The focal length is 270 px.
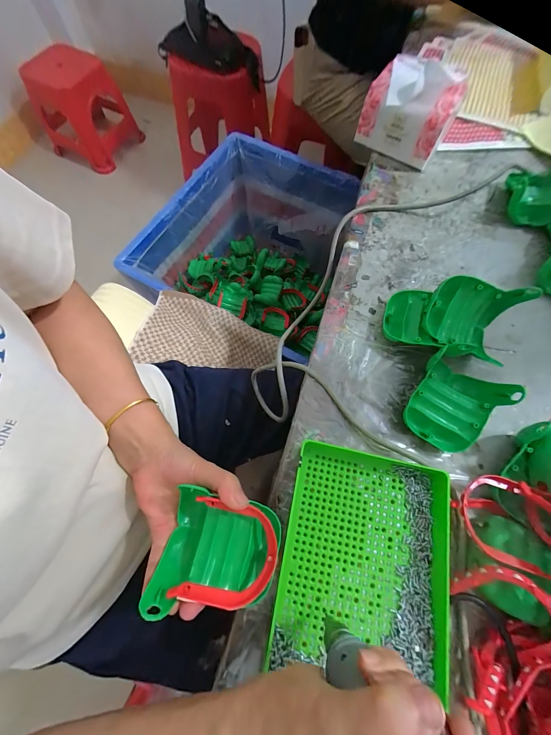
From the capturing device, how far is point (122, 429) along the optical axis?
283 mm

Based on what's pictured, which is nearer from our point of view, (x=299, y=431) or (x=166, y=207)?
(x=299, y=431)

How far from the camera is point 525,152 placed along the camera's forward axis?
1.397 feet

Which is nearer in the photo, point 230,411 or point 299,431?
point 299,431

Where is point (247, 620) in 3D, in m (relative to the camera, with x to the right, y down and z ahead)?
(-0.027, 0.245, 0.264)

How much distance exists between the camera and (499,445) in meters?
0.32

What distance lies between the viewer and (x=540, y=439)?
27.6 cm

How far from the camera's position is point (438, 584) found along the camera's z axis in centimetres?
25.5

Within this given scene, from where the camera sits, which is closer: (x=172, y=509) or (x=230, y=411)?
(x=172, y=509)

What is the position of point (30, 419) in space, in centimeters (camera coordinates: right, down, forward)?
(-16.4, 3.5, 18.3)

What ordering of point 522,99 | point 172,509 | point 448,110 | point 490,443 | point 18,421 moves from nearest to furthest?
point 18,421 < point 172,509 < point 490,443 < point 448,110 < point 522,99

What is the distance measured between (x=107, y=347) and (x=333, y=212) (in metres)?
0.82

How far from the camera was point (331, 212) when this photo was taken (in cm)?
87.0

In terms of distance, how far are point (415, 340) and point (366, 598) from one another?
27.1 cm

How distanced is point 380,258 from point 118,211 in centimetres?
196.3

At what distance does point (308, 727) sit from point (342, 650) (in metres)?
0.05

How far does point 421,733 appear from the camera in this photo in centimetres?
12.5

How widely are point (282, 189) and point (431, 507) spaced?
0.97 metres

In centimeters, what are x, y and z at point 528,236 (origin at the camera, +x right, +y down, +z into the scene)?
(37.0, -19.1, 39.8)

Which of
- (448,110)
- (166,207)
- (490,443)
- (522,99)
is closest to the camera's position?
(490,443)

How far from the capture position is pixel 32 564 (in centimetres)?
19.3

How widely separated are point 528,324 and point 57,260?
1.799 feet

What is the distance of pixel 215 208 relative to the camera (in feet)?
3.09
